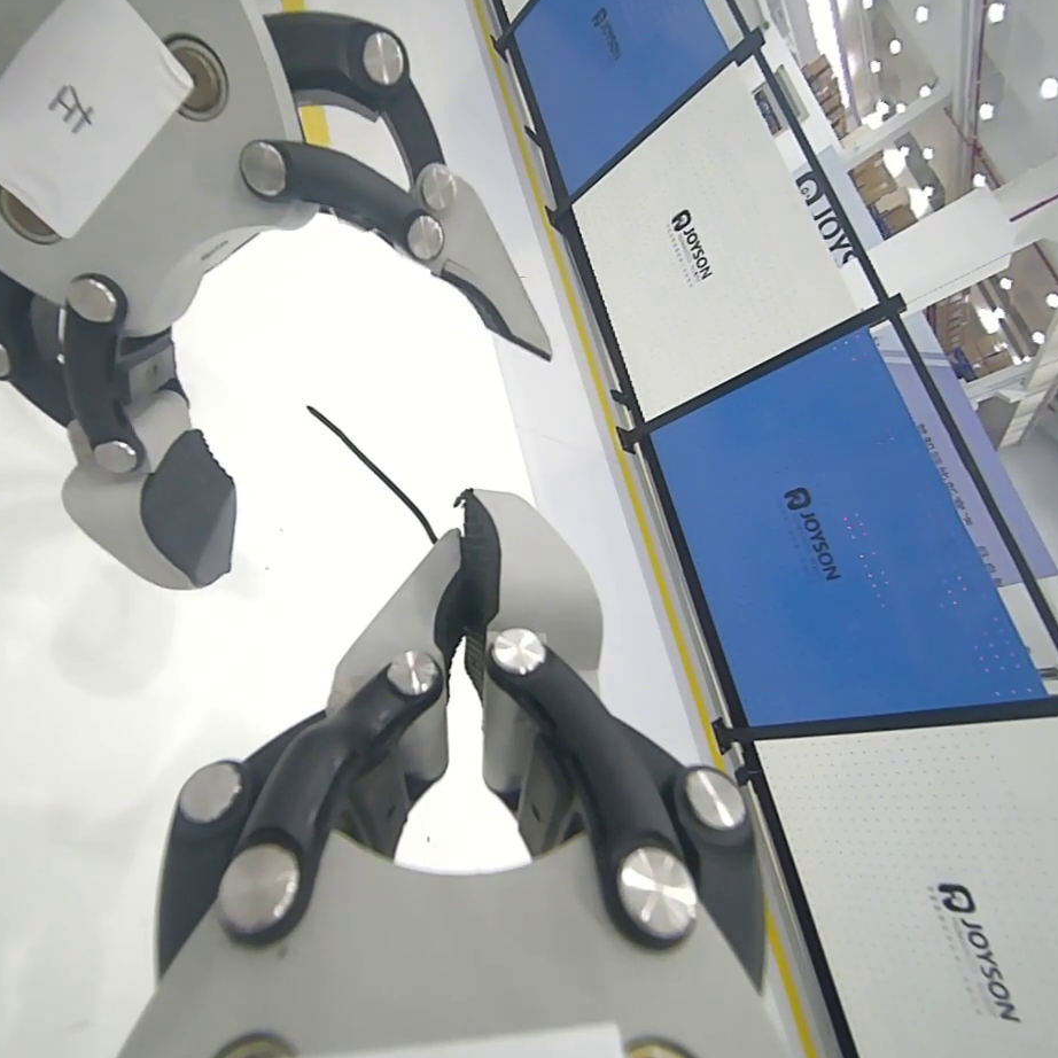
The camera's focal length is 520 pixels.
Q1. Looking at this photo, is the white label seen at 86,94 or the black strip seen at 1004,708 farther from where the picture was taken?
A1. the black strip

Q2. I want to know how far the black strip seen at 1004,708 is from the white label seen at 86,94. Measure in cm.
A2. 241.7 cm

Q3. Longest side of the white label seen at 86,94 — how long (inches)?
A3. 1.5 in

